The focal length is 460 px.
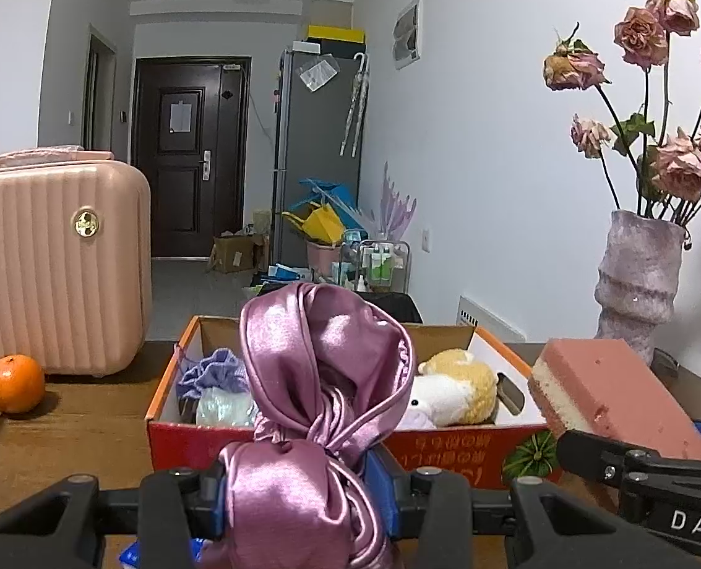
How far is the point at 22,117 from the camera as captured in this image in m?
2.017

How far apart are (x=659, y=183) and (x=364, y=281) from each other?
1.672 metres

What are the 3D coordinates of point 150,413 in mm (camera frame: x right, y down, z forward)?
(-131, 83, 275)

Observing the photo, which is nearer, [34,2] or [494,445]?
[494,445]

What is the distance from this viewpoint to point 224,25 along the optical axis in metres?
4.018

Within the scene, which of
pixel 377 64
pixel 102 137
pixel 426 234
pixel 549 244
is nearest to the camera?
pixel 549 244

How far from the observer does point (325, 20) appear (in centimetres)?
331.5

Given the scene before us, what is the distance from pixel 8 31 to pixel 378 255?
8.170 ft

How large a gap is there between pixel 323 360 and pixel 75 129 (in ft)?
11.022

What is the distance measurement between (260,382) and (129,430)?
301mm

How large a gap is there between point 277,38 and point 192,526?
16.050 feet

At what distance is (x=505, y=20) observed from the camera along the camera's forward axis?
1288 millimetres

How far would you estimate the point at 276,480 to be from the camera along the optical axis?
0.342 feet

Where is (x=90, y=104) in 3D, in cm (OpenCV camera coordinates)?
(-201.0, -150.7, 307.6)

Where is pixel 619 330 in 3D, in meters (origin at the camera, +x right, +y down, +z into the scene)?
(0.402, 0.057, 0.604)

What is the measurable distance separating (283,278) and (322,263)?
1.032ft

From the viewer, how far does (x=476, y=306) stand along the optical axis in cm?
151.9

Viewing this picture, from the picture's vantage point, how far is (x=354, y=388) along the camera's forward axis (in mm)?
154

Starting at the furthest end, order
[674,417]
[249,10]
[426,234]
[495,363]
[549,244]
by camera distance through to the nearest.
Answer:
[249,10] > [426,234] > [549,244] > [495,363] > [674,417]

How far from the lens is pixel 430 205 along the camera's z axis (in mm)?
1951

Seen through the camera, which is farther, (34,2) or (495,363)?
(34,2)

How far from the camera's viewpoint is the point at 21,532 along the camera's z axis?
0.063 meters

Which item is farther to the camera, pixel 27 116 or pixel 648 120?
pixel 27 116
